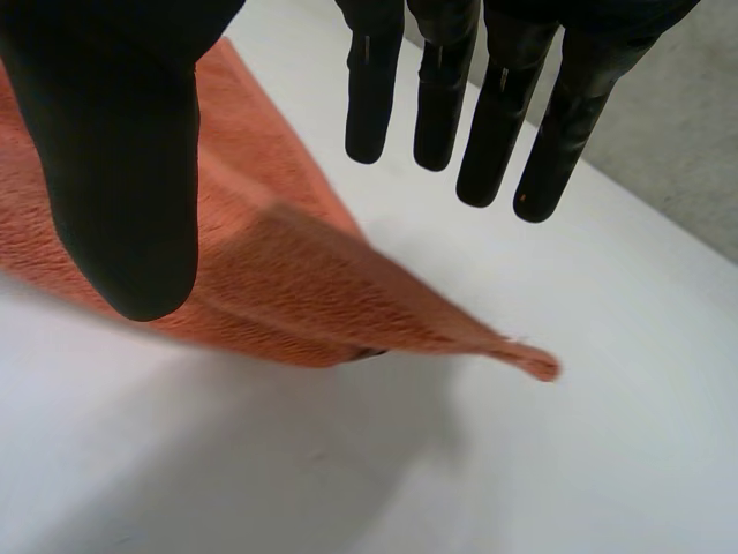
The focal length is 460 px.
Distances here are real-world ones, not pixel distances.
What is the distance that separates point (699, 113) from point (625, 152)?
0.260 ft

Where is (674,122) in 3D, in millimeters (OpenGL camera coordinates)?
(350, 170, -509)

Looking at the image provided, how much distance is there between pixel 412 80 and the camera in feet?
1.705

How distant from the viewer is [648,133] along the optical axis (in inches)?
20.73

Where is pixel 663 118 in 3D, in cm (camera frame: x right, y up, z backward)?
(34.1, 17.7, -51.3)

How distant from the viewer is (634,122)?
1.742 feet

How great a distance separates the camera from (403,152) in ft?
1.251

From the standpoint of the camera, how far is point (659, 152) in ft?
1.735

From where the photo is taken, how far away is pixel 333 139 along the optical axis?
36.0 centimetres

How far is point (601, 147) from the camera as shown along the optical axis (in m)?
0.559

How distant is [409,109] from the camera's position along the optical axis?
45.2 centimetres

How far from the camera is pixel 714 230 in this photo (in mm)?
523

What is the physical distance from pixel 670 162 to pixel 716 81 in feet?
0.294

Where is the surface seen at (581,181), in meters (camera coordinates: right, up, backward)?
(0.243, 0.103, -0.508)

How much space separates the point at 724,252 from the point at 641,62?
9.34 inches

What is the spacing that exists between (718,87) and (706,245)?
0.569 feet
